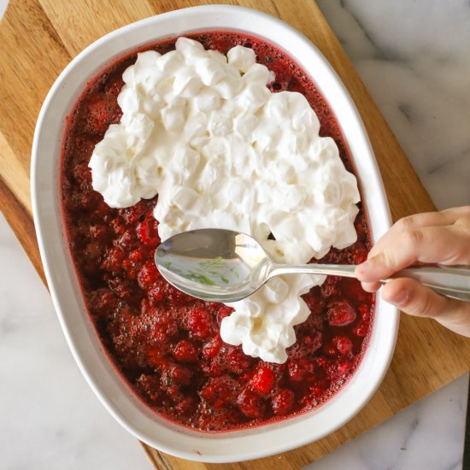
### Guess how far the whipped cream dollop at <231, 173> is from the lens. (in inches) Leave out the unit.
20.8

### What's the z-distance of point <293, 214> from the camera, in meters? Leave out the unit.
0.525

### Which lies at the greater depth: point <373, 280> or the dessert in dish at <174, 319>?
dessert in dish at <174, 319>

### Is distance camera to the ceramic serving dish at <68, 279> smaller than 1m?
yes

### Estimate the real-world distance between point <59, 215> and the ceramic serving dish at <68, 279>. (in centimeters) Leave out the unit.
4.1

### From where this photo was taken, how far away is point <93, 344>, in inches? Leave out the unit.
21.8

